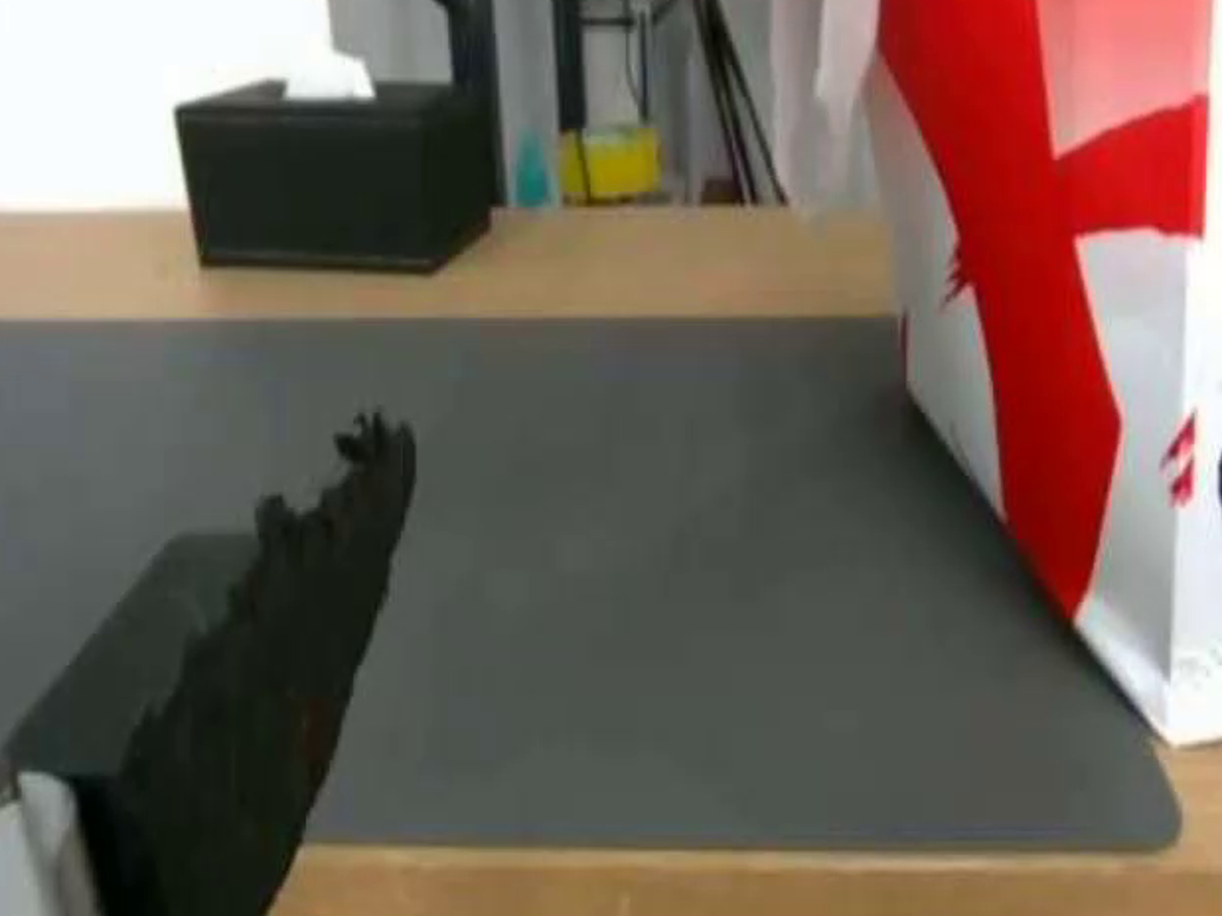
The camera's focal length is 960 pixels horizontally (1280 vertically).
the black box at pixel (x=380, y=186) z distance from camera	28.4 inches
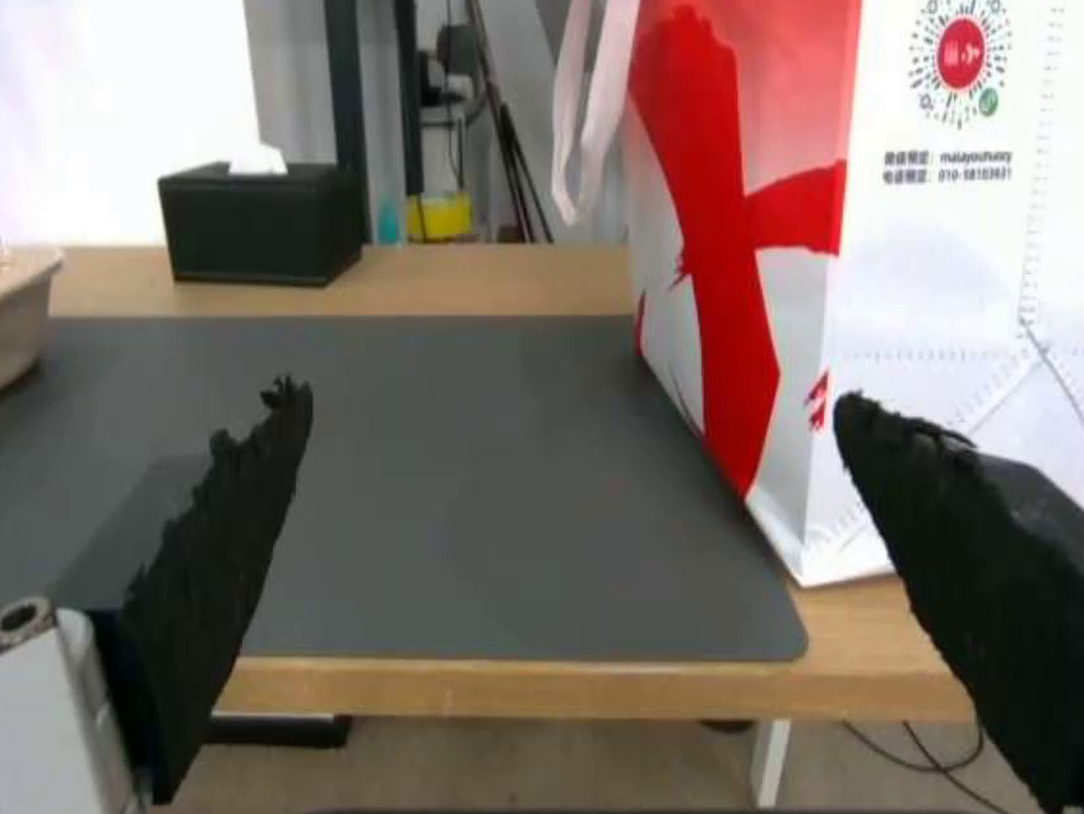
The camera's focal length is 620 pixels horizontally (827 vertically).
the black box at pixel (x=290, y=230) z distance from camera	28.2 inches
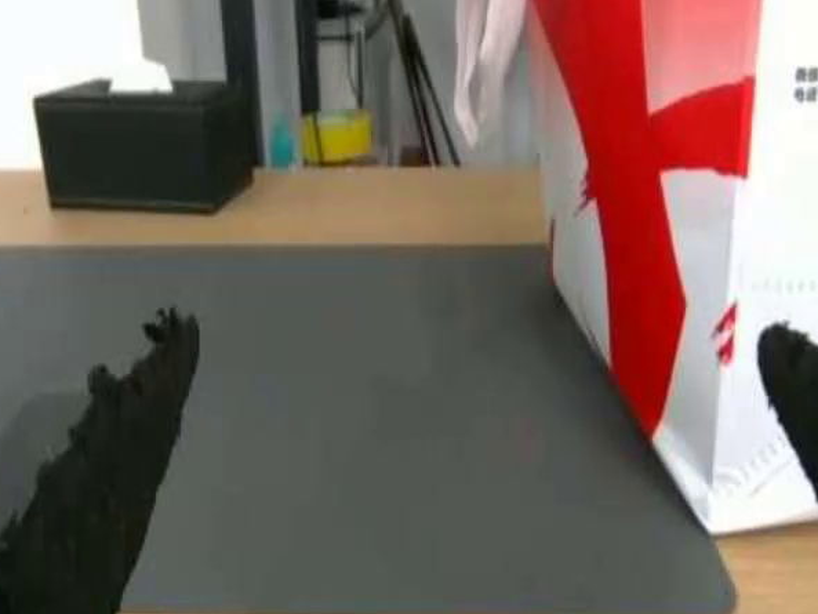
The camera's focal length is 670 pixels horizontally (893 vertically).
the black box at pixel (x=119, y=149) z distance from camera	28.7 inches
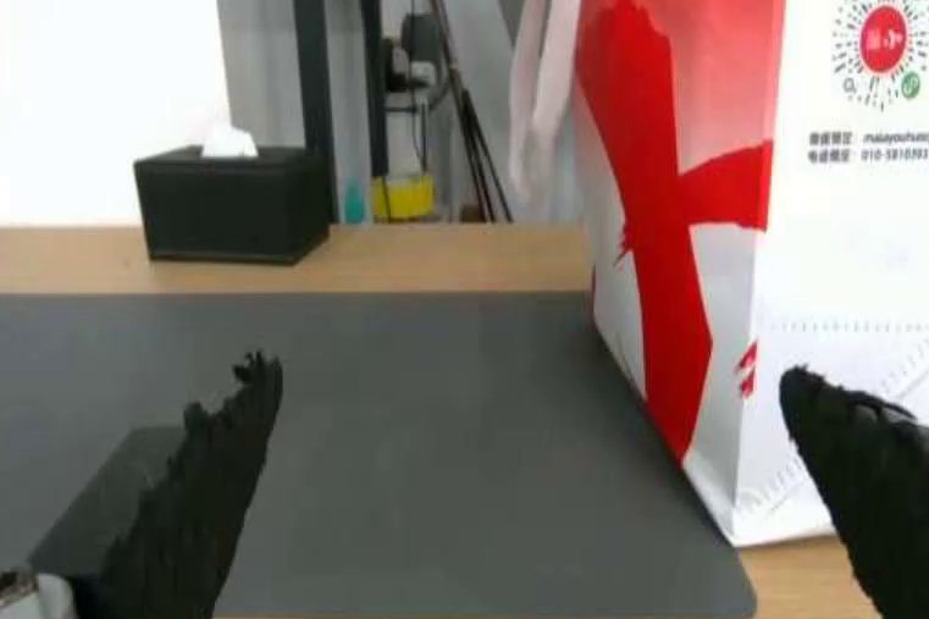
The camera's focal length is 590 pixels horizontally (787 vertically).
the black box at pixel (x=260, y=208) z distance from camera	28.3 inches
